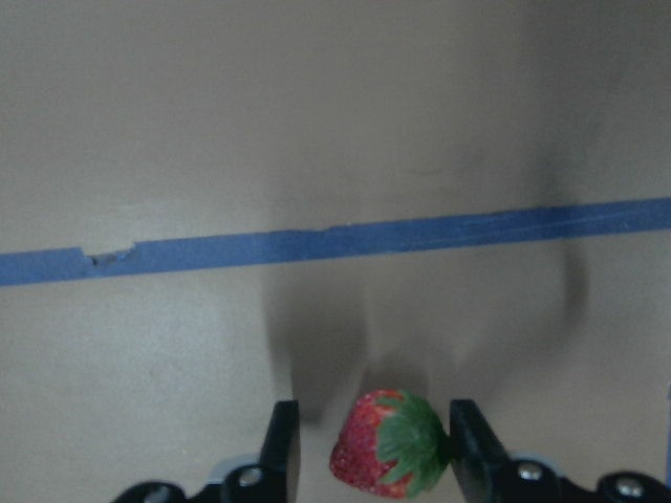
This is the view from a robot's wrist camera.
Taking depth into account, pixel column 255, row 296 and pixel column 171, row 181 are 4.3 cm apart.
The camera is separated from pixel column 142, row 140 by 14.3 cm.
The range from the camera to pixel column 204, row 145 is 14.4 cm.
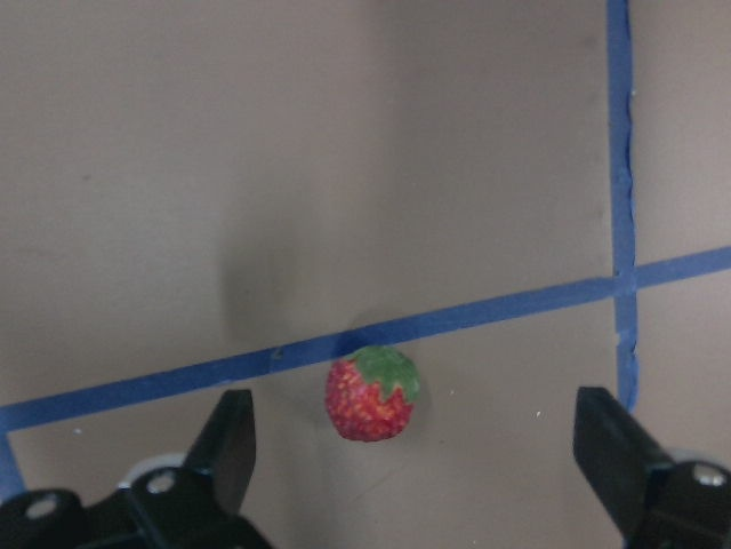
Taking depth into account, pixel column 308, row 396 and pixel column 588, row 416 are 10.2 cm apart.
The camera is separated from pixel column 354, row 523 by 21.5 cm.
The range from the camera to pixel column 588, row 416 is 13.5 cm.
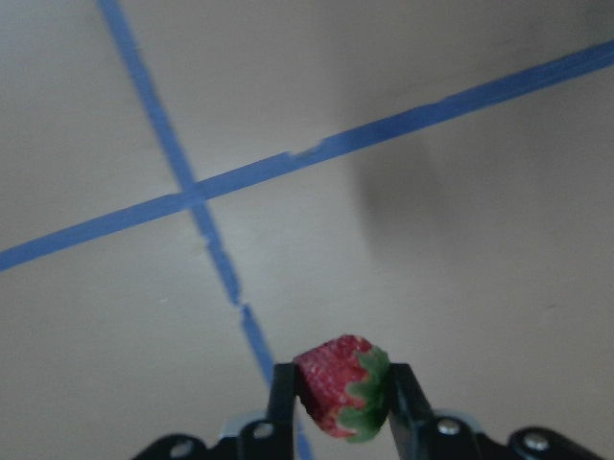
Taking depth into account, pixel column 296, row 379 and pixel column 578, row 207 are 14.9 cm apart.
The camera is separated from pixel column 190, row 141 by 21.4 cm.
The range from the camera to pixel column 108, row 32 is 20.4 cm.
